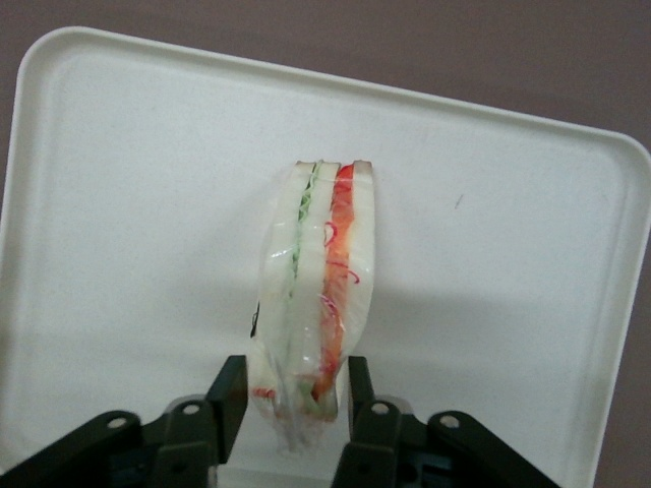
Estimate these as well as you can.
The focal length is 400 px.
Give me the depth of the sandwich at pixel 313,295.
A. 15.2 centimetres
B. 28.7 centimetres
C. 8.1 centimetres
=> A
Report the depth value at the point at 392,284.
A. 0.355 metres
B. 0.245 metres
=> B
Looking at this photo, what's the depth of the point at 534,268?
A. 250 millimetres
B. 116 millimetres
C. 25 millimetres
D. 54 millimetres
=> A
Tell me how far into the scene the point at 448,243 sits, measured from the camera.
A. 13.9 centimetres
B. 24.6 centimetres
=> B
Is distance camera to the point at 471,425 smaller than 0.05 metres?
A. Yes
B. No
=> B
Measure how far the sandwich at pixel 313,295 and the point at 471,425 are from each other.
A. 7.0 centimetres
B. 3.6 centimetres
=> A
